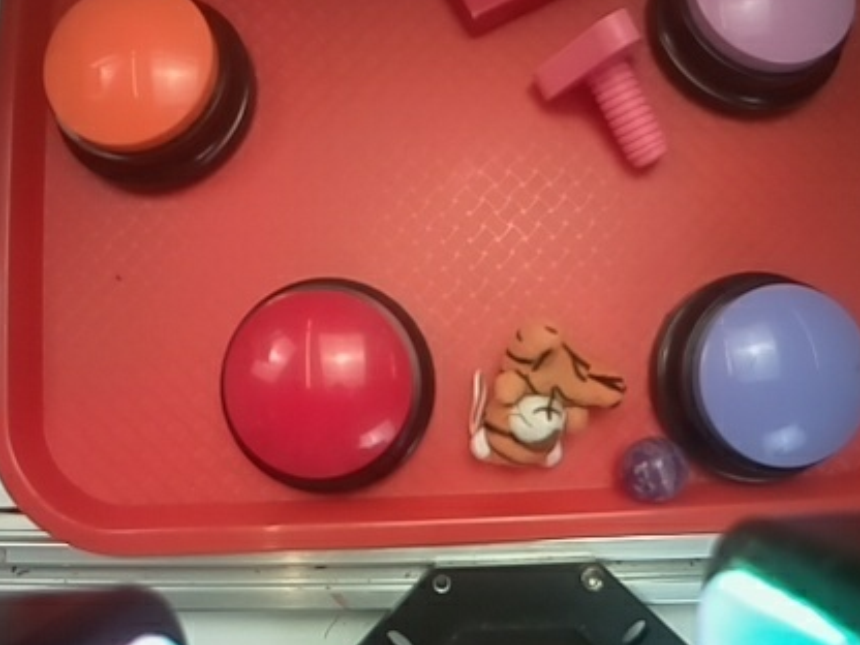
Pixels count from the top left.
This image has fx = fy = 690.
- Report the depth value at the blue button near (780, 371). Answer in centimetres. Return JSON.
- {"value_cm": 25.6}
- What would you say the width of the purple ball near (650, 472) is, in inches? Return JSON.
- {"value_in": 1.0}
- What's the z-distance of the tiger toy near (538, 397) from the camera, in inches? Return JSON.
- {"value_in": 10.1}
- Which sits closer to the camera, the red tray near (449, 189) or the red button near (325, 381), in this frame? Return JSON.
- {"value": "red button"}
